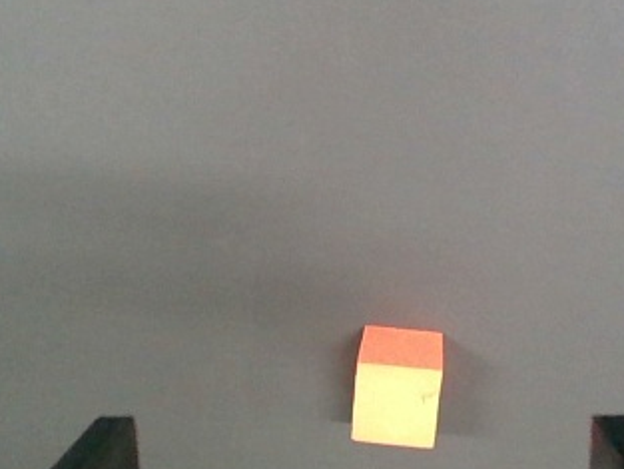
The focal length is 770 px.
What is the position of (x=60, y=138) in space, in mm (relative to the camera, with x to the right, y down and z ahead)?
(-184, -72, 588)

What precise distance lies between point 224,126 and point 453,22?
18.1 cm

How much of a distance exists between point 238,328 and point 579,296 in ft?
0.857

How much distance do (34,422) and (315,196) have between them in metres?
0.302

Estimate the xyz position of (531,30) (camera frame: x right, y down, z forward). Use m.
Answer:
(0.152, -0.141, 0.513)

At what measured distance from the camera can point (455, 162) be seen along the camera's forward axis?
0.549 meters

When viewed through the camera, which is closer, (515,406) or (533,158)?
(533,158)

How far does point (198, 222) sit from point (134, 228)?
0.162ft

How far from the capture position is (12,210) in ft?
2.004

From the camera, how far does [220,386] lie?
631mm

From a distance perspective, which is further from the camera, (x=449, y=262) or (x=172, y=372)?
(x=172, y=372)

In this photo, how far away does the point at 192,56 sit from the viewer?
55.4cm

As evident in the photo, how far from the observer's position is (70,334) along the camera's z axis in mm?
635

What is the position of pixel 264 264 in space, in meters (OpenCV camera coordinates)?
(-0.035, 0.022, 0.594)

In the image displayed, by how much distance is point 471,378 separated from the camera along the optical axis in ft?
1.962

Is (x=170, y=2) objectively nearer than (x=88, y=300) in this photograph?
Yes

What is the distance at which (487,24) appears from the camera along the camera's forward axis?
51.7cm

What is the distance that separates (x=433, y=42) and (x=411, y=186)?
0.344ft

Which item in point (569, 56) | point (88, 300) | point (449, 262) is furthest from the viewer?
point (88, 300)

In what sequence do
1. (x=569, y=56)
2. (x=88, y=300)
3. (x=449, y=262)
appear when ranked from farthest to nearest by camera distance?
1. (x=88, y=300)
2. (x=449, y=262)
3. (x=569, y=56)

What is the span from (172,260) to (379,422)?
0.644 feet

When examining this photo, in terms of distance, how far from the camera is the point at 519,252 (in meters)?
0.562

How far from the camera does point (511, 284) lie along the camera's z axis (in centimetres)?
57.0
